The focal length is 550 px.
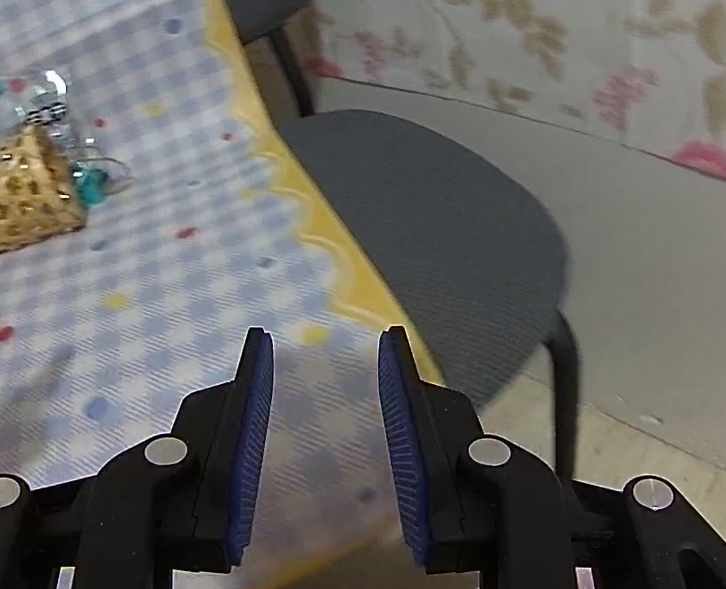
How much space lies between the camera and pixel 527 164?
22.13 inches

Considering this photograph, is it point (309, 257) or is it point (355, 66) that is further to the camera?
point (355, 66)

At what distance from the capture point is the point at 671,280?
0.51 meters

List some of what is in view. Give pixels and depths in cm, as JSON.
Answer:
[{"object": "basket", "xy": [2, 210], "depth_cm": 34.8}, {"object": "chair", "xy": [403, 210], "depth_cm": 34.3}, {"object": "tabletop", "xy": [136, 317], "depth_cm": 31.1}]

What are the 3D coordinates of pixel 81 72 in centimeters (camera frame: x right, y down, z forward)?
(-25.6, -19.6, 42.3)

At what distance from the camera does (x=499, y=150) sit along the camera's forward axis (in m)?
0.58

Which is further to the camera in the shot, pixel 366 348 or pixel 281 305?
pixel 281 305

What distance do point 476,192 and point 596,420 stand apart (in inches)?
20.35

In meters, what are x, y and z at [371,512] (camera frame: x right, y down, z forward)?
(0.006, 0.107, 0.254)

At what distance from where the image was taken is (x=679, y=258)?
0.49m

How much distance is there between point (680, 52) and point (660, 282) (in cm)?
24.7

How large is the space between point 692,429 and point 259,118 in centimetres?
63.9

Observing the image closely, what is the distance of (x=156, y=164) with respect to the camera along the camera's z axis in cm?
47.6

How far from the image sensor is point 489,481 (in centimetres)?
7.7

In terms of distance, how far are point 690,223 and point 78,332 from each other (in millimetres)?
520

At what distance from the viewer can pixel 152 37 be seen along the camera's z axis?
0.43 m

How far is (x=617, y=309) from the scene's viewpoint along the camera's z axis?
0.59 m

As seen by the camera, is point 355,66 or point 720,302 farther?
point 355,66
